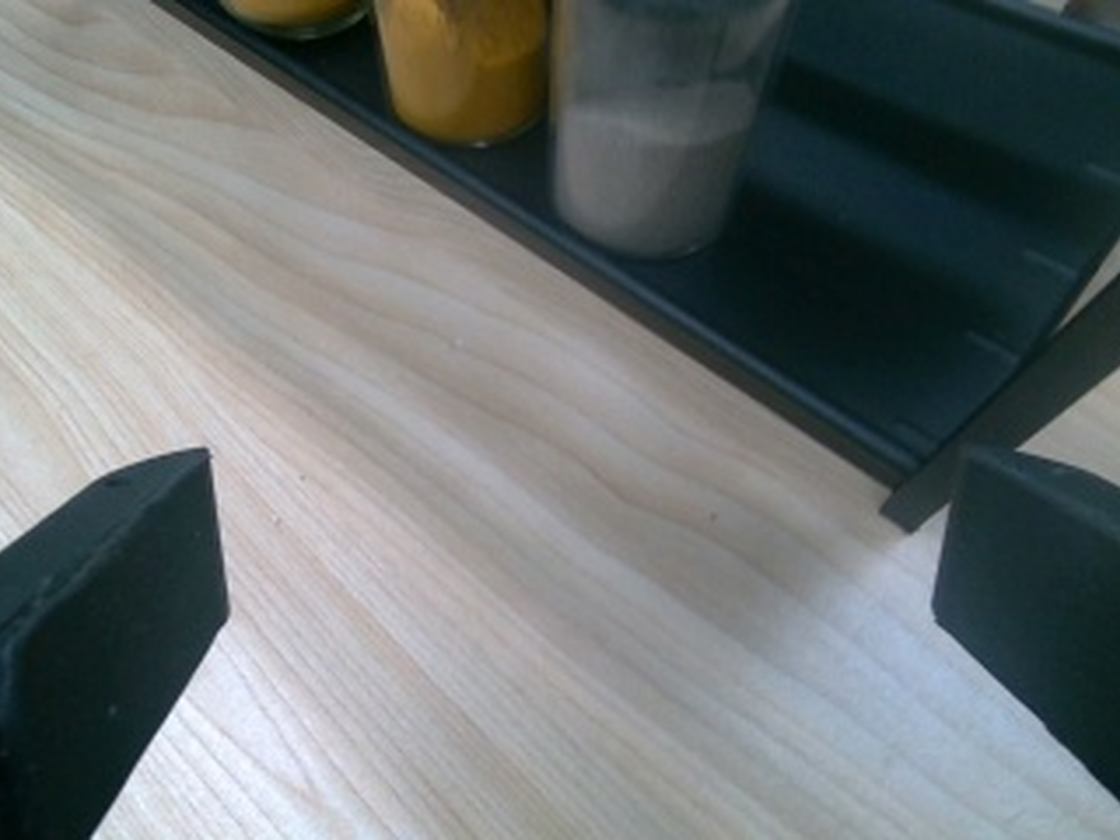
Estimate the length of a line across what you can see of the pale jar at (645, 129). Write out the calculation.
Actual size ≈ 5.6 cm
Opposite edges: (551, 129), (750, 129)
Size in pixels = 750 - 551 = 199 px
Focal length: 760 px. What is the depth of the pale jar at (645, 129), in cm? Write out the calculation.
Depth = focal length * actual size / size in pixels = 760 * 5.6 / 199 = 21.4 cm
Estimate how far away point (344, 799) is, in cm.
17.9
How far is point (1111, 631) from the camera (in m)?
0.07
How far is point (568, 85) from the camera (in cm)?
20.7
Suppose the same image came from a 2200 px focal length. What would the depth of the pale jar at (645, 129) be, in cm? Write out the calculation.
Depth = focal length * actual size / size in pixels = 2200 * 5.6 / 199 = 61.9 cm
